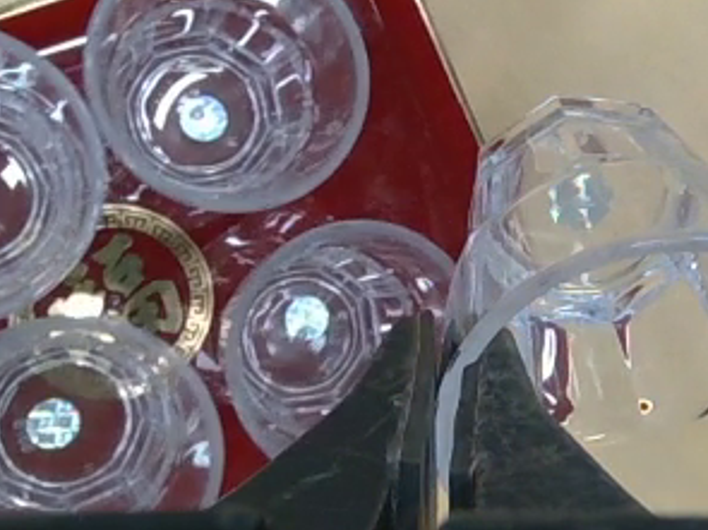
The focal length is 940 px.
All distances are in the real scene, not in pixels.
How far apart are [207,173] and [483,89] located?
4.99 inches

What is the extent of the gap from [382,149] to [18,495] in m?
0.142

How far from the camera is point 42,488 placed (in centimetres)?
25.5

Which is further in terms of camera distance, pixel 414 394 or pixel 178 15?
pixel 178 15

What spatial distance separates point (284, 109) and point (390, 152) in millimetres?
82

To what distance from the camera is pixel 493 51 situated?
1.040 ft

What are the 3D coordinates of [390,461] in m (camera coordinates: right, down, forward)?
(0.004, 0.019, 0.090)

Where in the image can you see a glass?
(668, 281)

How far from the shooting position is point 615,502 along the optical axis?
0.077 m

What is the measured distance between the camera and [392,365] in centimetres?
12.1

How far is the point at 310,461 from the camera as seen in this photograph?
0.092 meters

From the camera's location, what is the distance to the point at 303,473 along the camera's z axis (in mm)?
89

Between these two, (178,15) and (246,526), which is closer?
(246,526)

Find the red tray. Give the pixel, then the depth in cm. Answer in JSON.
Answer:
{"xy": [421, 89], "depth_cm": 30.1}

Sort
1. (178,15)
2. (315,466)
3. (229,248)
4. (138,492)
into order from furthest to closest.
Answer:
(229,248), (138,492), (178,15), (315,466)

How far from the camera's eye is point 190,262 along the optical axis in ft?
0.939

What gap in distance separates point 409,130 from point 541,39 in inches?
2.44

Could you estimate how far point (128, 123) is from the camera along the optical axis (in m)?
0.217

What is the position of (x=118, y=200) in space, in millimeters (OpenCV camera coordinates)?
(-66, -19, 280)
